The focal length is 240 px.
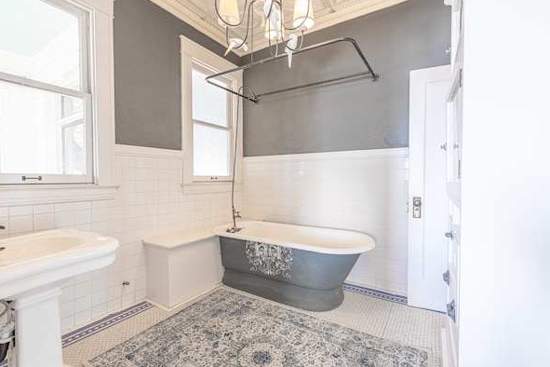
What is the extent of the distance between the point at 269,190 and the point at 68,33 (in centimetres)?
239

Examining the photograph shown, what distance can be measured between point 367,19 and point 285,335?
310 cm

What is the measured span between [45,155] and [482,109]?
2526mm

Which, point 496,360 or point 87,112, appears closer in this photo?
point 496,360

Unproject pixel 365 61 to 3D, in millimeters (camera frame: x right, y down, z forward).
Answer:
(837, -1126, 2203)

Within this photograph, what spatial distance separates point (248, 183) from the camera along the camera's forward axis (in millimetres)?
3396

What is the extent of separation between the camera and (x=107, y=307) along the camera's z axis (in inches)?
80.6

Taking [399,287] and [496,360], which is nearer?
[496,360]

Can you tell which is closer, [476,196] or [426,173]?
[476,196]

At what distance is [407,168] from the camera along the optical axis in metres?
2.32

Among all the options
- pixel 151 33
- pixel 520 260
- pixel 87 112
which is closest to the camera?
pixel 520 260

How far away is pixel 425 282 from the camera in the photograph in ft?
7.02

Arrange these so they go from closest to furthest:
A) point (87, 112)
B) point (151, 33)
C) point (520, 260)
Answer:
point (520, 260)
point (87, 112)
point (151, 33)

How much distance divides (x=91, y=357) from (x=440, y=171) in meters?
2.93

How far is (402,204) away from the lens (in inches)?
93.0

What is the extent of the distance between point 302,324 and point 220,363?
69 cm

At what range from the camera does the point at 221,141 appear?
3.24m

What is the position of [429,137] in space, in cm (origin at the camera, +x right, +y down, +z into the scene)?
(138, -41, 212)

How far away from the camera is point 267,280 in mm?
2355

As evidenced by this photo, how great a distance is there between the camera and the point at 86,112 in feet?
6.32

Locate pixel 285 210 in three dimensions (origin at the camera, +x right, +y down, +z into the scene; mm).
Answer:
(133, 349, 3071)

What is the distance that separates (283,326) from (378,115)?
7.12 ft

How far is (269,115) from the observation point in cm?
321
